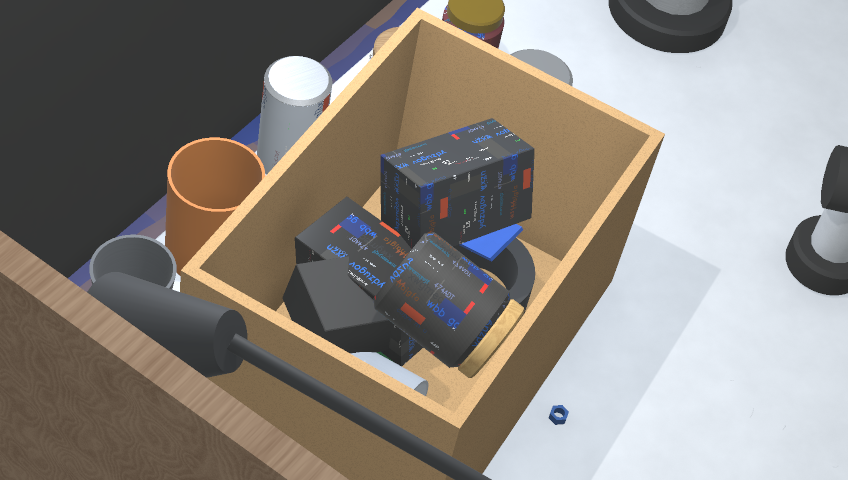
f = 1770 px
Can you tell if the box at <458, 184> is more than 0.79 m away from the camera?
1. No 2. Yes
2
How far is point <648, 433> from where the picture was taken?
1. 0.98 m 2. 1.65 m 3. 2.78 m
2
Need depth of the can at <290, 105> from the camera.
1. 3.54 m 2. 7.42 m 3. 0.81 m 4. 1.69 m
4
